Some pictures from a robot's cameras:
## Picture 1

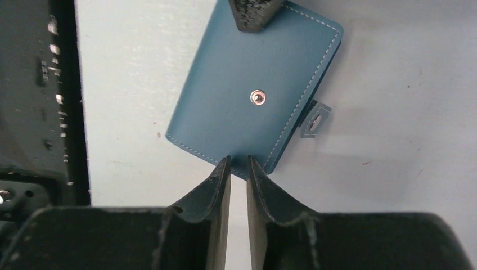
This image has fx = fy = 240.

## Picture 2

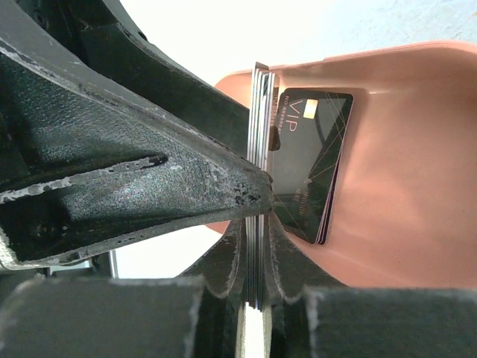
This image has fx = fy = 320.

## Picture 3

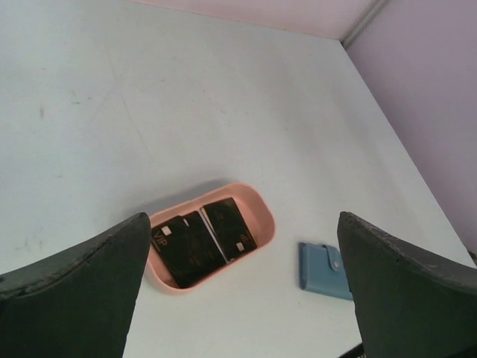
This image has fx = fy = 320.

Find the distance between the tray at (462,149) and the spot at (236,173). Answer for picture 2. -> About 10.1 centimeters.
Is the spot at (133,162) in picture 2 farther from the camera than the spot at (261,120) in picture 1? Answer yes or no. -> No.
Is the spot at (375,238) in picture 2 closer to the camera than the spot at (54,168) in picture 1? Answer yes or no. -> Yes.
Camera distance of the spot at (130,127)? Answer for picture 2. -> About 9.3 centimeters.
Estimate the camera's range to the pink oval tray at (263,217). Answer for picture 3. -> About 47.9 centimeters.
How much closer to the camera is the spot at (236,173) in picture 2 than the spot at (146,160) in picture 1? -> 8.7 centimeters.
